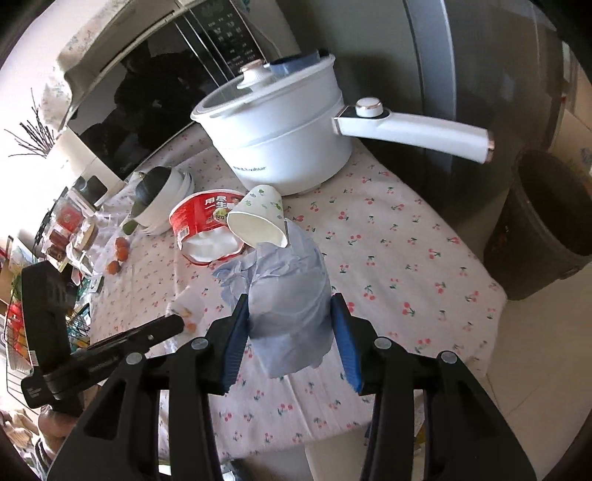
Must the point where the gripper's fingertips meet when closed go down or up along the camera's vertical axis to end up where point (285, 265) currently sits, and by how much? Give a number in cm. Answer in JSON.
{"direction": "up", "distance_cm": 2.6}

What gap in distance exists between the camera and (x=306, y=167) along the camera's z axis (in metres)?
0.309

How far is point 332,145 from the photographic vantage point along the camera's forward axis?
0.301 metres

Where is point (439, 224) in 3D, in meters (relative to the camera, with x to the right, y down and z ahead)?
(0.185, -0.026, 0.243)

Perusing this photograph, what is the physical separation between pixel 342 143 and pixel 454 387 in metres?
0.332

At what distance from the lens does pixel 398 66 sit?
25.8 cm

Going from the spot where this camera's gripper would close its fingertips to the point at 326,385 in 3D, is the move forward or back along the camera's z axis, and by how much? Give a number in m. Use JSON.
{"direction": "forward", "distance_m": 0.066}

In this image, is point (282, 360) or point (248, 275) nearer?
point (282, 360)

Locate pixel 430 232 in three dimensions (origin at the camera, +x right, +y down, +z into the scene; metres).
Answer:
(0.169, -0.015, 0.242)

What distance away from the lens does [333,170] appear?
33.1 cm

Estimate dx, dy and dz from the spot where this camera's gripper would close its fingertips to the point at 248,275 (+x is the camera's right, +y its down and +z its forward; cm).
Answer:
(-2.7, -1.8, 0.8)

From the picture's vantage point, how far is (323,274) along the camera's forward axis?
116 millimetres

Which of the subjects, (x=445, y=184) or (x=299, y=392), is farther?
(x=445, y=184)

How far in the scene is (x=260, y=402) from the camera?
0.204 m

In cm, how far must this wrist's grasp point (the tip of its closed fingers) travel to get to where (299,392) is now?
13.6

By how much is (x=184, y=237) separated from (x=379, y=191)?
0.273 metres

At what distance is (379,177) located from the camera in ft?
1.040

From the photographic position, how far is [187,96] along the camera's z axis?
0.378 metres

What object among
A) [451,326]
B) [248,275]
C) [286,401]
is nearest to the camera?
[248,275]

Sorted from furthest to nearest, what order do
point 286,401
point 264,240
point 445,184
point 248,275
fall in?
point 445,184, point 264,240, point 286,401, point 248,275

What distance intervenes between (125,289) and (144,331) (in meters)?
0.376

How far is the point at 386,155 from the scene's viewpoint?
50.3cm

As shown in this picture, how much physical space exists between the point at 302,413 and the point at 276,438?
0.143 feet

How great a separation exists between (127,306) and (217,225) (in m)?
0.324

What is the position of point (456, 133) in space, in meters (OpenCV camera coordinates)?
(0.185, -0.125, 0.183)

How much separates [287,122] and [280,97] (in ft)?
0.116

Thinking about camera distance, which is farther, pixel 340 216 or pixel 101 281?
pixel 101 281
